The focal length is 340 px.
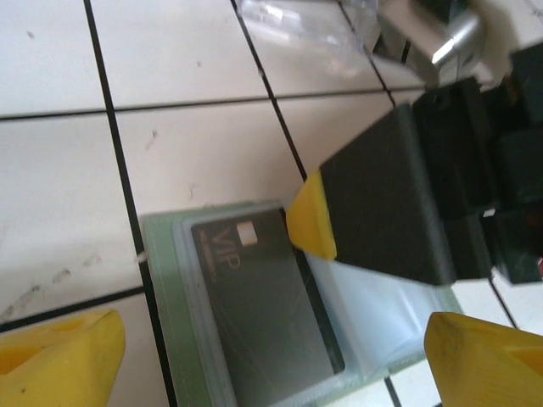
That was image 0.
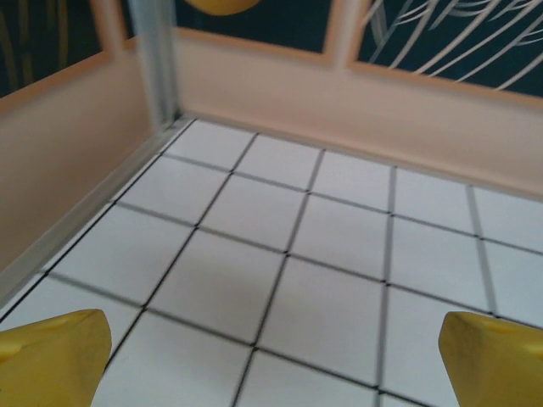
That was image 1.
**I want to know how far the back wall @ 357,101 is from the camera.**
approx. 46.2 cm

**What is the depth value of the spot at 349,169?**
approx. 45.0 cm

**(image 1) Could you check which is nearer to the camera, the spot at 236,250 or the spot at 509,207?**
the spot at 236,250

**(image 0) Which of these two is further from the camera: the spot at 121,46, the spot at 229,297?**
the spot at 121,46

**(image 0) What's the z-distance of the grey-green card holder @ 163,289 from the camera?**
approx. 15.4 cm

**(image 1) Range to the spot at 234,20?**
approx. 44.5 cm

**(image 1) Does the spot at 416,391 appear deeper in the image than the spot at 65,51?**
nope

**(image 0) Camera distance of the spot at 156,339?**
approx. 14.5 cm

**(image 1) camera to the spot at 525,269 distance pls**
approx. 34.7 cm

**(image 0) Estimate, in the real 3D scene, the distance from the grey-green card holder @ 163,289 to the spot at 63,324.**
approx. 7.3 cm

